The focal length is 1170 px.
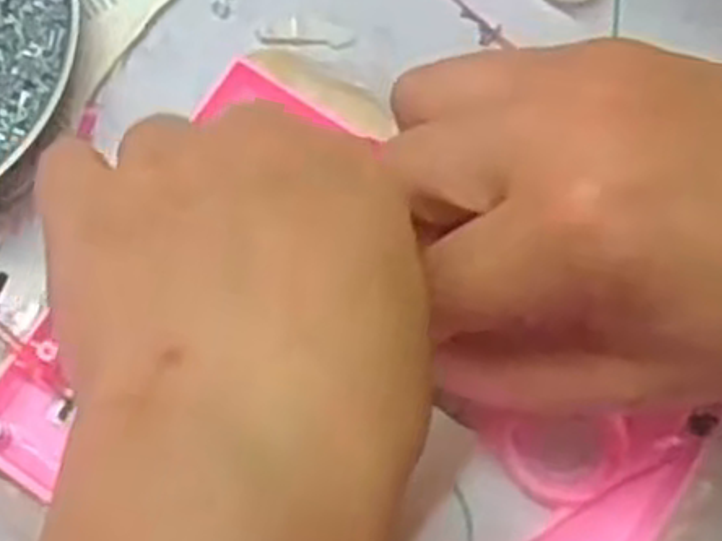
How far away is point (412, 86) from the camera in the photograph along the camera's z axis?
0.286m

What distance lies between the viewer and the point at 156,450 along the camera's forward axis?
0.190 meters

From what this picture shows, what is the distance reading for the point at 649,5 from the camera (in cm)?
40.4

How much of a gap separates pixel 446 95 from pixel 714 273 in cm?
7.3

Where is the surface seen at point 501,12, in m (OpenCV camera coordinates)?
(0.044, -0.084, 0.392)

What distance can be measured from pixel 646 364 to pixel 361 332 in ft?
0.254

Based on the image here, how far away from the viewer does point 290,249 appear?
225 mm

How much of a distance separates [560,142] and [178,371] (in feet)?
0.325

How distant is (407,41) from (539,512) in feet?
0.516

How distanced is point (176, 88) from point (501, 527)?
166 mm

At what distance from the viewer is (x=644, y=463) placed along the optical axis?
31.9 cm

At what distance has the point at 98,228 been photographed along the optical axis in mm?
244

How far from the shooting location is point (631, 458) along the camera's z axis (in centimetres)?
32.0

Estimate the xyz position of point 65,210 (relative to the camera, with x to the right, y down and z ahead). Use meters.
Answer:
(-0.066, -0.014, 0.257)

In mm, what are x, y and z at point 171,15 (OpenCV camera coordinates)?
(-61, -83, 375)

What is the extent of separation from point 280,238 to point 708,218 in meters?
0.085

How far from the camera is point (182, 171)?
0.243m

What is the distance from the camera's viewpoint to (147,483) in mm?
187
